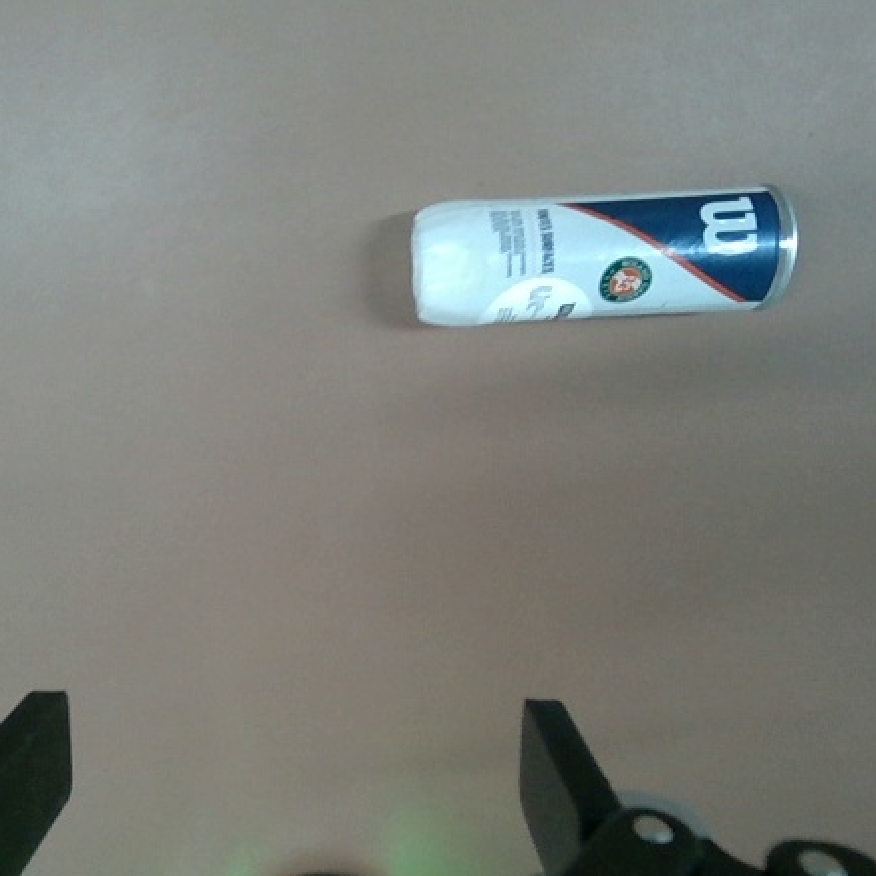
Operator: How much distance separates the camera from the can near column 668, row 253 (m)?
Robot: It's 0.439 m away.
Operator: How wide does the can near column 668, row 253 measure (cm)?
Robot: Around 6.8 cm, I'd say.
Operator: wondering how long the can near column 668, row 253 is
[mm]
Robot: around 221 mm
